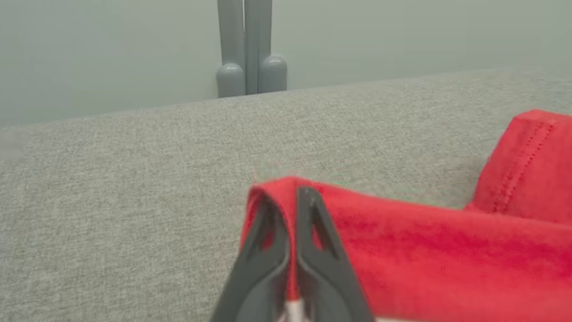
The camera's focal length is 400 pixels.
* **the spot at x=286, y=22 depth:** 55.5 cm
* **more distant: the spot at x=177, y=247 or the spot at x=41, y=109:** the spot at x=41, y=109
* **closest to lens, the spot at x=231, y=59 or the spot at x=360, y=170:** the spot at x=360, y=170
